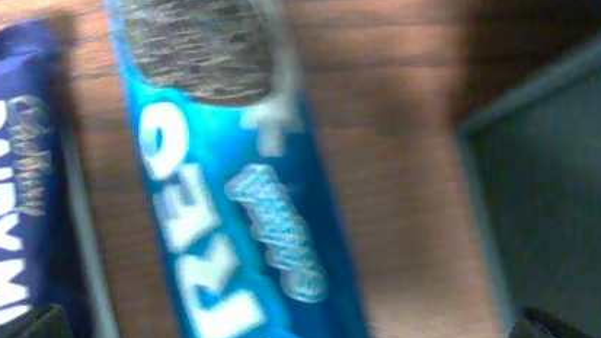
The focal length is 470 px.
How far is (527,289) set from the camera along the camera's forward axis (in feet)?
0.432

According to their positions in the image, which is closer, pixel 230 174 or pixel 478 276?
pixel 230 174

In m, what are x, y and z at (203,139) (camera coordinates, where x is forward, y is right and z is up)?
(0.106, -0.022, 0.007)

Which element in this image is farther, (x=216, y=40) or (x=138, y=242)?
(x=138, y=242)

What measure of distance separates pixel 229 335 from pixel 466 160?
0.308ft

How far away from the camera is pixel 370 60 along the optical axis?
0.156 m

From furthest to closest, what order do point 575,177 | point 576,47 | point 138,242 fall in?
1. point 576,47
2. point 138,242
3. point 575,177

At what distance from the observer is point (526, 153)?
0.122 metres

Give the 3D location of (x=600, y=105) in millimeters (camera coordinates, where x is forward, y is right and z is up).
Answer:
(94, 59, 12)

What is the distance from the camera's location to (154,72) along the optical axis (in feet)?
0.355

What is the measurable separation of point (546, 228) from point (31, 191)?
128mm

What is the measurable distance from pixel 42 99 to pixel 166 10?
0.045 metres

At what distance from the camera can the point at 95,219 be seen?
139 millimetres

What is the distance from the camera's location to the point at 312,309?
10.4 cm

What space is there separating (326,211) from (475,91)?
3.02 inches

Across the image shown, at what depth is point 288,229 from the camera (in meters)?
0.106

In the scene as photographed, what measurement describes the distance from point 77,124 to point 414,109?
0.106 m

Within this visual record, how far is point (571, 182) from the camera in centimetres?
10.6

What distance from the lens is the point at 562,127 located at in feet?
0.347

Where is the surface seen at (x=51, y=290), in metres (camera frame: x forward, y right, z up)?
(0.113, -0.061, -0.030)

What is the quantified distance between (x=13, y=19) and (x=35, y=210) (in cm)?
6.9

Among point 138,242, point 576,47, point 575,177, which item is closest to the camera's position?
point 575,177

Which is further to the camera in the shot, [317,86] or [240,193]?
[317,86]
